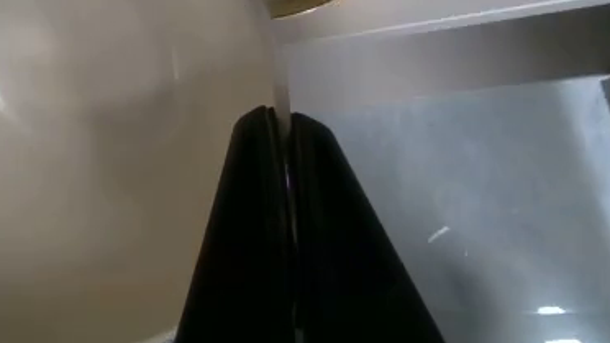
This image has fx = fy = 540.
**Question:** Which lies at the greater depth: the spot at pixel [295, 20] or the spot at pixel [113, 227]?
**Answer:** spot at pixel [295, 20]

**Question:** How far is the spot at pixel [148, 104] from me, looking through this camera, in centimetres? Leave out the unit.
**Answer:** 17.8

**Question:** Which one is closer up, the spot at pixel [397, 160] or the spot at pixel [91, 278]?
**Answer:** spot at pixel [91, 278]

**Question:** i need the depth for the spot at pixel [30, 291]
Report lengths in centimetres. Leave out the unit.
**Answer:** 16.0

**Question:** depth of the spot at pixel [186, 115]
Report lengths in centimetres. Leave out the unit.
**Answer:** 17.3

